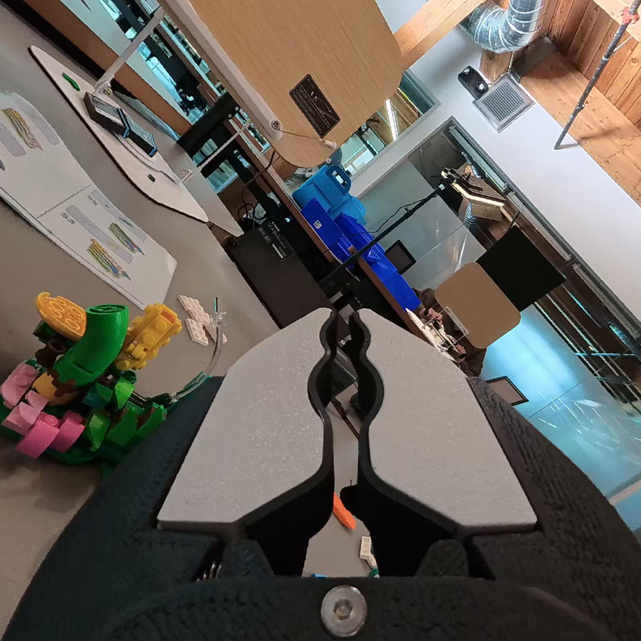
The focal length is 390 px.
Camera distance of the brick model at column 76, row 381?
Depth: 17.0 centimeters.
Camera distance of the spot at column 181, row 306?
Depth: 35.6 centimeters.
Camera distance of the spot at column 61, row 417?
Depth: 17.3 centimeters.
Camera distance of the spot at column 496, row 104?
Depth: 381.0 centimeters.
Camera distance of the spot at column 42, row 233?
Depth: 26.8 centimeters.
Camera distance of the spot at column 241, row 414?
Depth: 8.6 centimeters.
